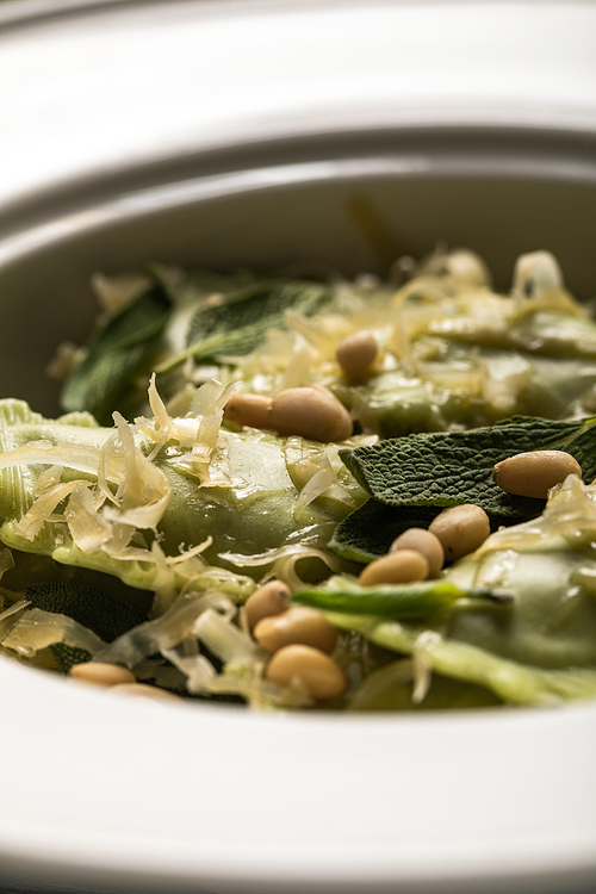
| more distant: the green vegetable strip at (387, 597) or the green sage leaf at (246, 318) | The green sage leaf |
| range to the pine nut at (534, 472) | 18 cm |
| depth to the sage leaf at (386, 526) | 18 cm |
